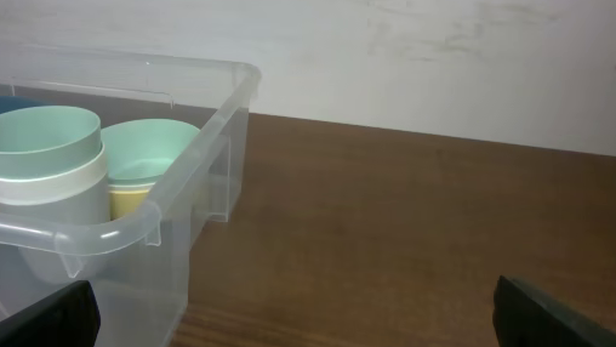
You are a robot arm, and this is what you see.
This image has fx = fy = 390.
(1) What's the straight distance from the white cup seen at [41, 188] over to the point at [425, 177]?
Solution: about 15.9 inches
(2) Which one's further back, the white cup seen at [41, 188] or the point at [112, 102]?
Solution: the point at [112, 102]
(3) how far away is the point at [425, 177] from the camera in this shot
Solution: about 19.5 inches
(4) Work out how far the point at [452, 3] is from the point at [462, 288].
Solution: about 14.7 inches
